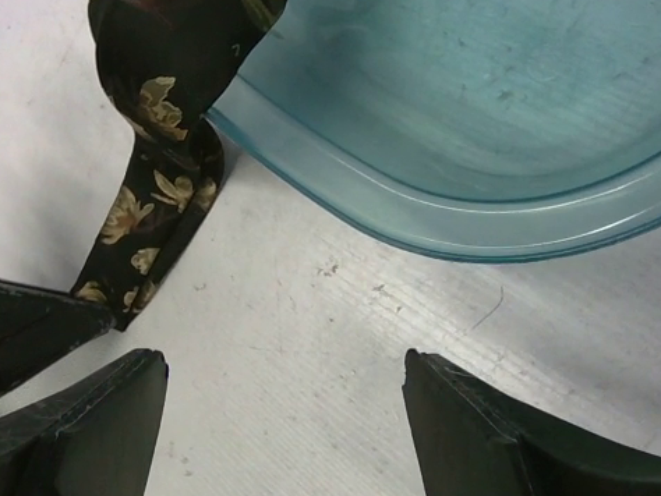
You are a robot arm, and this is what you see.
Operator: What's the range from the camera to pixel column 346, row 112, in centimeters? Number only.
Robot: 24.1
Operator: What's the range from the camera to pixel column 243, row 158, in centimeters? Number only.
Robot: 27.0
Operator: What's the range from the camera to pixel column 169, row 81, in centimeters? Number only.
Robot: 17.2
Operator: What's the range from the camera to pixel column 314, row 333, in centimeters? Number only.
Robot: 25.6
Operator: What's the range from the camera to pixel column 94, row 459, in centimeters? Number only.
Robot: 9.2
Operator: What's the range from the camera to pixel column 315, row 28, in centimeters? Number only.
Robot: 24.6
